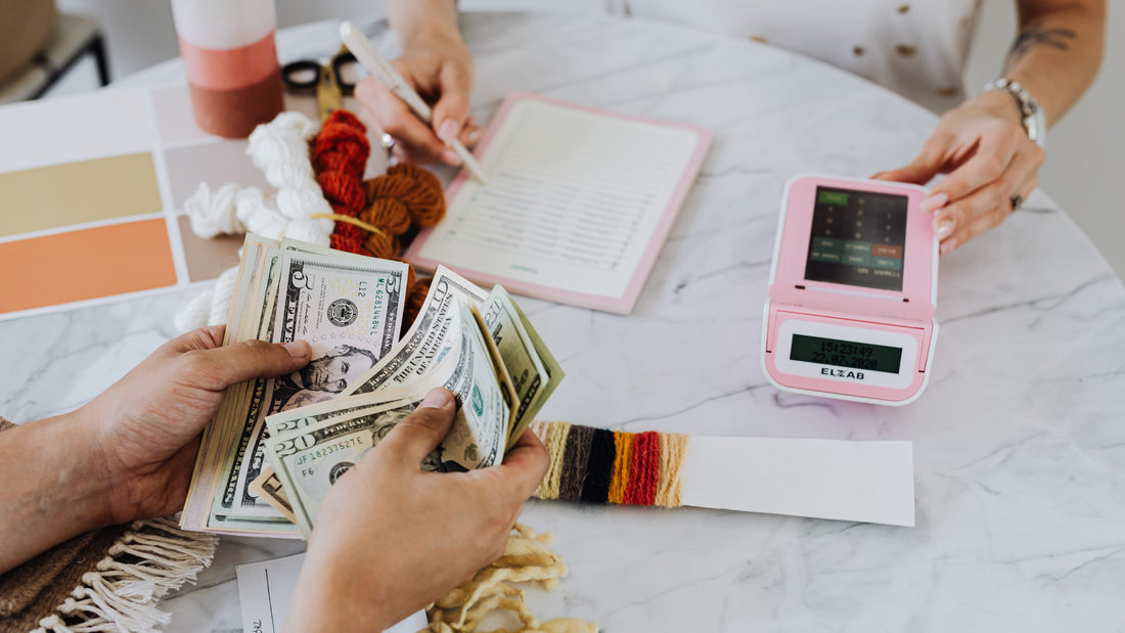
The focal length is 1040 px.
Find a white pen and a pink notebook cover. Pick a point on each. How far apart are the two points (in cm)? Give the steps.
White pen: at (401, 88), depth ≈ 66.9 cm
Pink notebook cover: at (559, 294), depth ≈ 61.9 cm
Difference across the image ≈ 16.9 cm
Depth difference = 66.9 − 61.9 = 5.0 cm
Total distance = √(difference across the image² + depth difference²) = √(16.9² + 5.0²) = 17.6 cm
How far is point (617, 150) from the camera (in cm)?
70.8
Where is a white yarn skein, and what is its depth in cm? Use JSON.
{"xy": [259, 210], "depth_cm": 61.4}
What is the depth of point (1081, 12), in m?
0.763
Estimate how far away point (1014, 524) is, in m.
0.520
